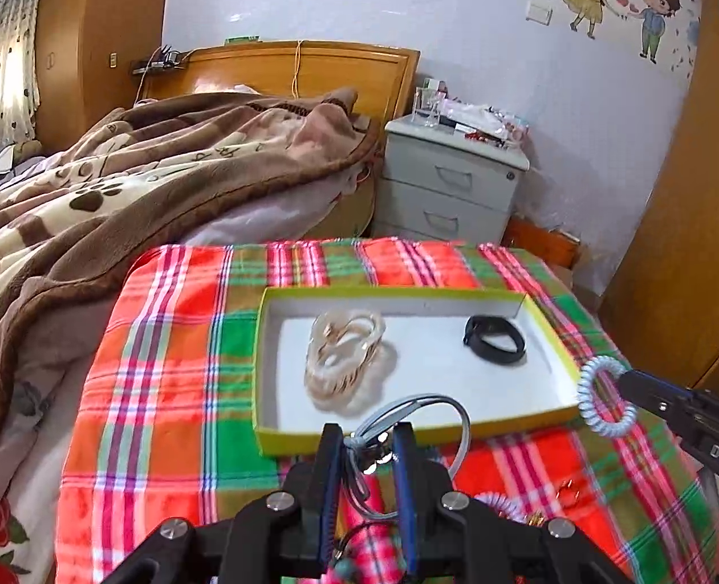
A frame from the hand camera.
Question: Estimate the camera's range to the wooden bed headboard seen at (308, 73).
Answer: 122.1 cm

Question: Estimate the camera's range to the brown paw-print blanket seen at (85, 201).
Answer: 56.8 cm

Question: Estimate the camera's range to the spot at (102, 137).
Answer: 89.3 cm

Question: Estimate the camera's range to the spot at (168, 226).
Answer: 47.0 cm

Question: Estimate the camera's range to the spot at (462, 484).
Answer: 21.1 cm

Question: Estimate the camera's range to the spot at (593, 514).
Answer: 19.1 cm

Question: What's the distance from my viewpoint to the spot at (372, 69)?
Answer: 114.1 cm

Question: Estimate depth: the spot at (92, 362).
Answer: 35.6 cm

